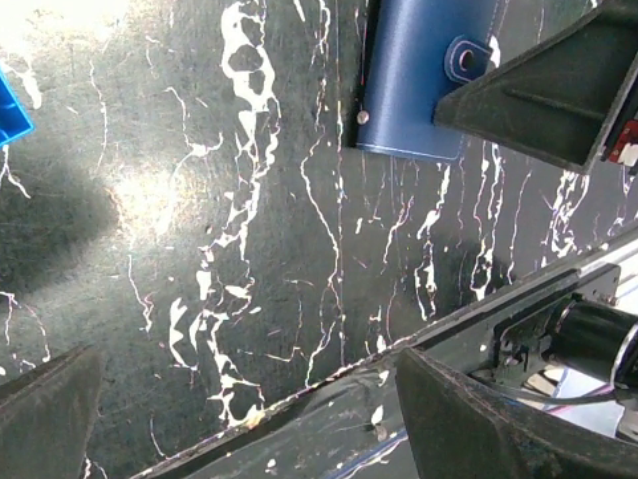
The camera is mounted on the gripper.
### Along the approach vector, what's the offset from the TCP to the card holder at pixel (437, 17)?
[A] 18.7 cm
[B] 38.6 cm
[A]

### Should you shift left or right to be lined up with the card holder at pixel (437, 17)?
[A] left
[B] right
[B]

